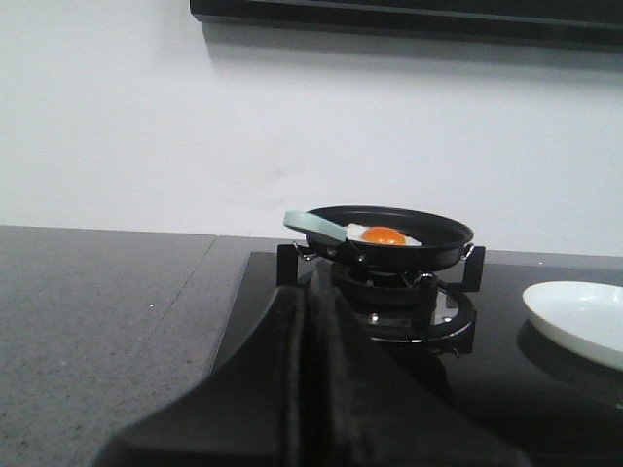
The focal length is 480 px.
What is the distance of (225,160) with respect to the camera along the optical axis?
0.723 m

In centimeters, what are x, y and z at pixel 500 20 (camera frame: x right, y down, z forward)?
(25.4, -25.7, 64.9)

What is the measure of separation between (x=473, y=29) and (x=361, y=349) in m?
0.661

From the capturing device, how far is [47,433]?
278 millimetres

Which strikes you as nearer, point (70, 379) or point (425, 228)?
point (70, 379)

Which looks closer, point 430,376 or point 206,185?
point 430,376

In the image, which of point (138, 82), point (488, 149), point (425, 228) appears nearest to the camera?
point (425, 228)

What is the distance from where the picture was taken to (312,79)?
70.2cm

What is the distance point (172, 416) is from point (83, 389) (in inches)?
12.18

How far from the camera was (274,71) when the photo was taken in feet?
2.286

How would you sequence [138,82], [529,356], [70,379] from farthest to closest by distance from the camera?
[138,82] → [529,356] → [70,379]

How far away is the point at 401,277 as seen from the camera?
0.424 m

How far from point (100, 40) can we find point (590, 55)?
71.1 centimetres

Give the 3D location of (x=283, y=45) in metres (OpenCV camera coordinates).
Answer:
(-0.041, -0.240, 0.689)

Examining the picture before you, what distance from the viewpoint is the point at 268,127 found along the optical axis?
2.346 ft

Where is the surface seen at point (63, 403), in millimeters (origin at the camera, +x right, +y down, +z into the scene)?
(-159, 122, 308)

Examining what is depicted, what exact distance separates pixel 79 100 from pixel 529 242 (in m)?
0.721

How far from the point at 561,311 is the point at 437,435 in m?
0.491

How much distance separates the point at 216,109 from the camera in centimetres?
70.5

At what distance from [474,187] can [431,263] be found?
394 mm

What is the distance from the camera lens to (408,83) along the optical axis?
2.327ft

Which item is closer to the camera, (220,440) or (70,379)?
(220,440)

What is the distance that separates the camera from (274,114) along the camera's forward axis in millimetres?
711
